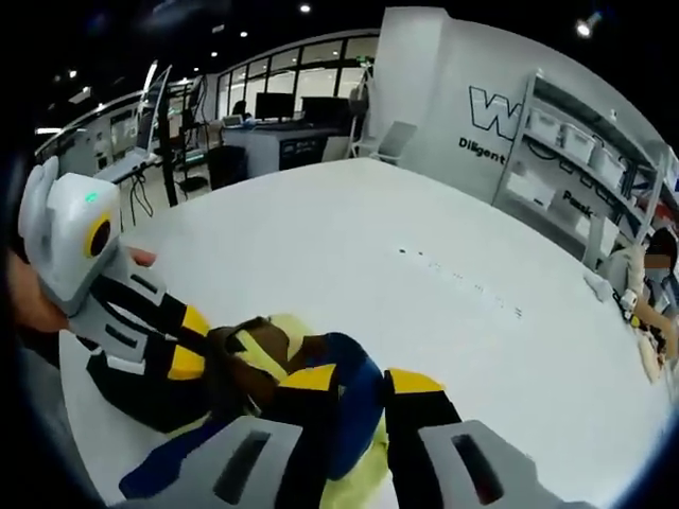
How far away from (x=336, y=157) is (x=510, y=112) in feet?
6.56

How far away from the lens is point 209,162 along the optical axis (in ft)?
6.71

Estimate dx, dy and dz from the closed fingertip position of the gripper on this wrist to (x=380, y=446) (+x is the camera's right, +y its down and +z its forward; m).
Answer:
(0.012, 0.092, 0.009)

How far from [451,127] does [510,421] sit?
255.0 centimetres

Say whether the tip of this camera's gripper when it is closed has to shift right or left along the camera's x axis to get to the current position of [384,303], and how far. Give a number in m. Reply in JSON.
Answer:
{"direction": "right", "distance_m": 0.029}

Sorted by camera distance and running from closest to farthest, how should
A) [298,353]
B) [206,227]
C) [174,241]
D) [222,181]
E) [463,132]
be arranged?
[298,353]
[174,241]
[206,227]
[463,132]
[222,181]

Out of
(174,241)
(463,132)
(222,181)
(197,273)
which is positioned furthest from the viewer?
(222,181)

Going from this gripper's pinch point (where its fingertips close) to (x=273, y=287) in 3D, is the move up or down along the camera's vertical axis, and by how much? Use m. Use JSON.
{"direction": "up", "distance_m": 0.028}

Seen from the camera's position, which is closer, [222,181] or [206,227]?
[206,227]

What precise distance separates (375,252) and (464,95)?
7.968ft

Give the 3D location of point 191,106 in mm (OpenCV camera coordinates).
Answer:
(-1875, -1863, 1596)

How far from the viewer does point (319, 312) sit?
0.820 feet

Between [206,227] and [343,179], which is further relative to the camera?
[343,179]

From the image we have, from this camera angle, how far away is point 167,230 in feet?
1.08

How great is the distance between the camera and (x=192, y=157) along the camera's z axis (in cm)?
298.2

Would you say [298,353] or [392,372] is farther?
[298,353]

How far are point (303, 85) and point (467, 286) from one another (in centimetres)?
433.2

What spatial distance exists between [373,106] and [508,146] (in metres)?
1.47

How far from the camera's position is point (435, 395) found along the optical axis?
0.07 m

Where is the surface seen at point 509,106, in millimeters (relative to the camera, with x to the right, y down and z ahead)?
(1578, -1594, 1383)

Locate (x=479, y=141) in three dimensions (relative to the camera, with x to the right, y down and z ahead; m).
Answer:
(1.318, -1.290, 1.793)

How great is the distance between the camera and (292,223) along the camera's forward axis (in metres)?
0.39

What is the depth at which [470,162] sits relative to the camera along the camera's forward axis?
1960mm

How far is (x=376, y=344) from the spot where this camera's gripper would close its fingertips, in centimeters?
10.3

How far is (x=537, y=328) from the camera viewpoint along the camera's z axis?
0.864 feet

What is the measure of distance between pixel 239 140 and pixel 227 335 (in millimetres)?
2585

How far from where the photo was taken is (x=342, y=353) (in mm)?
120
